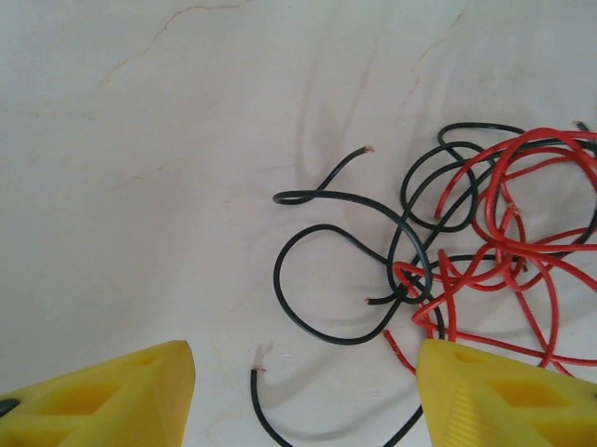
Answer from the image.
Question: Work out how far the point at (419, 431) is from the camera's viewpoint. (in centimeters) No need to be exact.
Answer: The point at (419, 431) sits about 19 cm away.

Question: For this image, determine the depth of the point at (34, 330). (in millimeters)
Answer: Maybe 184 mm.

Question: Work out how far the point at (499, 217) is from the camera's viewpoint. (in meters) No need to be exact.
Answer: Approximately 0.22 m.

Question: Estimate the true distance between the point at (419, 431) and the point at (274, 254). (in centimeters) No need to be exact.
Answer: Straight line: 12 cm.

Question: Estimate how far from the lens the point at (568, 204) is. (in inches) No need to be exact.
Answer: The point at (568, 204) sits about 9 in away.

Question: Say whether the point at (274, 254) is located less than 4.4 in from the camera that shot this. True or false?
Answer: False

